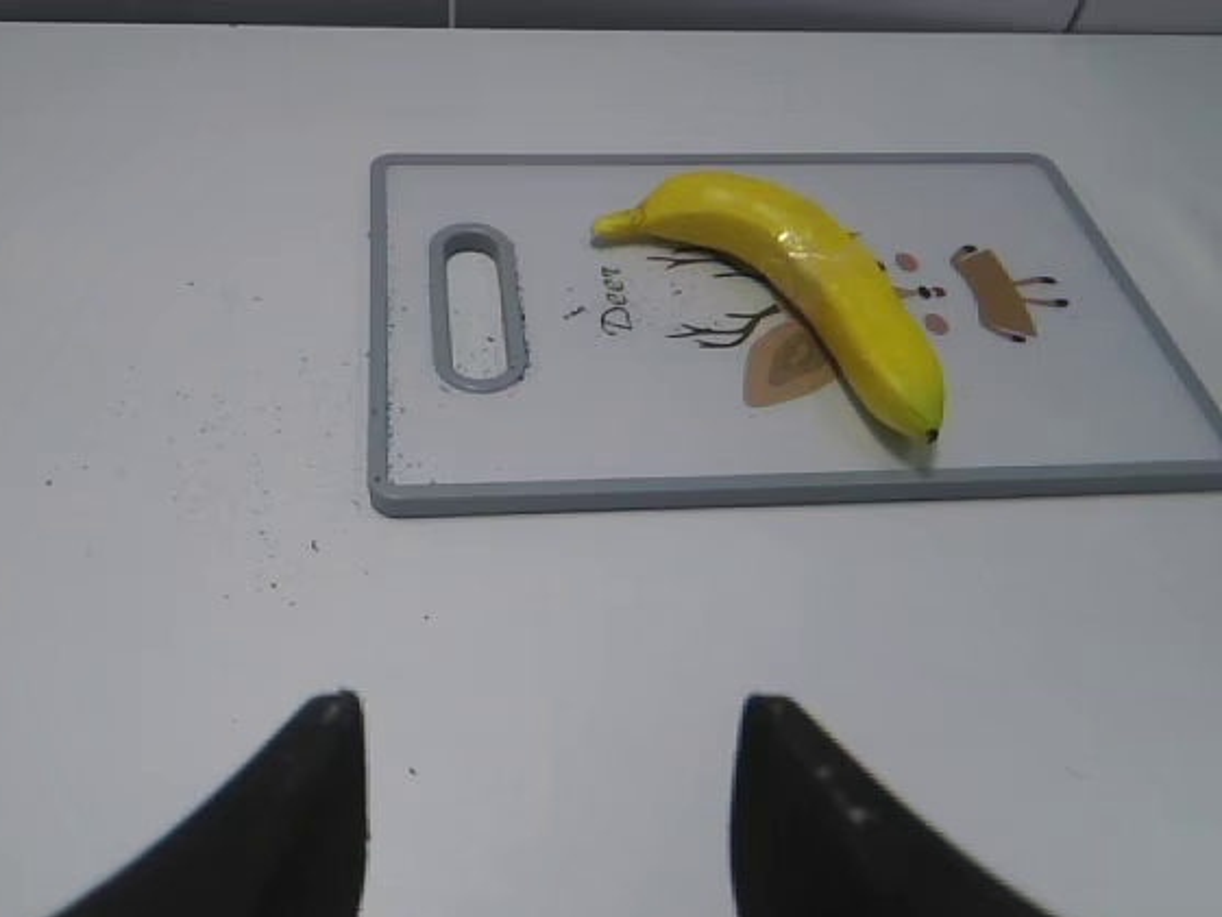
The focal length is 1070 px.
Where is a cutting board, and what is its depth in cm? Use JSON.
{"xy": [639, 375], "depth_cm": 45.5}
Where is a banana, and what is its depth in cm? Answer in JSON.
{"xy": [739, 216], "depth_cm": 48.0}
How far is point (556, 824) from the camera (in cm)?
33.7
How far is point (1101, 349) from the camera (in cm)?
47.4
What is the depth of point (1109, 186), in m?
0.553
